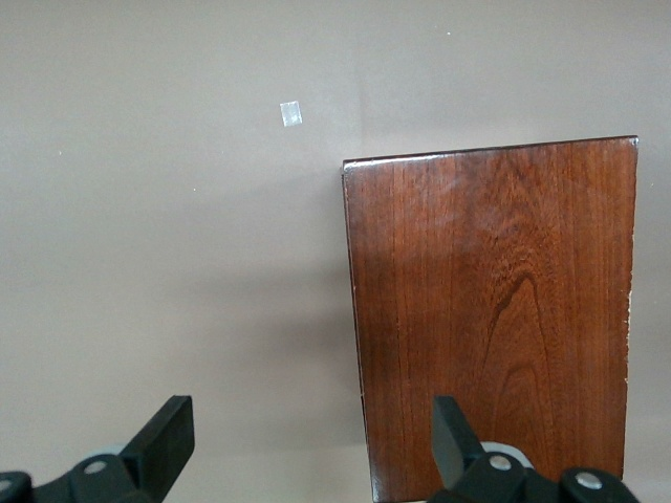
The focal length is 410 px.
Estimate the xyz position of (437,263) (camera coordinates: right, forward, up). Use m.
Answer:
(0.088, 0.363, -0.007)

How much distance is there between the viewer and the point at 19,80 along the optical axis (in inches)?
20.49

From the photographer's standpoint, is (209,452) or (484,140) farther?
(209,452)

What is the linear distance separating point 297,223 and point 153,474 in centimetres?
45.6

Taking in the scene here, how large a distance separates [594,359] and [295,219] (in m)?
0.383

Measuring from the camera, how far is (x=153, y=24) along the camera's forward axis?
0.512 meters

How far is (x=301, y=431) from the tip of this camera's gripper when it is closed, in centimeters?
49.8

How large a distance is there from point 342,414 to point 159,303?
31.4 cm

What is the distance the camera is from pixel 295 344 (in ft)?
1.941

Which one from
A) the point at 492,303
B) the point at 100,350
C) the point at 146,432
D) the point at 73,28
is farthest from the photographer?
the point at 100,350

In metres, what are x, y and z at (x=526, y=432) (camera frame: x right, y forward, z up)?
(0.185, 0.396, -0.173)

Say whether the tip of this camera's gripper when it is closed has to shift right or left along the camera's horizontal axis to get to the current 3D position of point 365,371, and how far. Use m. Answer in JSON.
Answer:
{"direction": "right", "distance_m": 0.035}

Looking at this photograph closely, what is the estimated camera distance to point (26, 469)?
2.010 ft

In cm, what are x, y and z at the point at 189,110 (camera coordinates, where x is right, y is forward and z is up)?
(-19.7, 53.2, 19.2)

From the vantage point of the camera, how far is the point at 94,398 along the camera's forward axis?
600 mm

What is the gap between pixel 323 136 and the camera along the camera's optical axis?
0.543m

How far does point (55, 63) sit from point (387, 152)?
0.444 metres

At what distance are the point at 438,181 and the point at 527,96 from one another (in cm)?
29.3

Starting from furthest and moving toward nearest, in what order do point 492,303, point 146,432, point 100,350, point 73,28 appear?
point 100,350, point 73,28, point 492,303, point 146,432

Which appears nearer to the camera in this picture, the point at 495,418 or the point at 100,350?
the point at 495,418

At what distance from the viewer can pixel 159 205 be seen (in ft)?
1.815

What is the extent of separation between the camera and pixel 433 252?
36.1cm

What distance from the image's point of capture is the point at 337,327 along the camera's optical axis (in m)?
0.588

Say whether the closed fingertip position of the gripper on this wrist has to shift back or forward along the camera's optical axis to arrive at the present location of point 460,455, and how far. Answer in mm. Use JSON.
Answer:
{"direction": "back", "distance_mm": 51}

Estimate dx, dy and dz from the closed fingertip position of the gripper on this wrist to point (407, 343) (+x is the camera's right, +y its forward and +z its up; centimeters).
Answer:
(7.4, 21.2, -1.8)

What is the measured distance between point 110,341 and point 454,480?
0.595 meters

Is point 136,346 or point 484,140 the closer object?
point 484,140
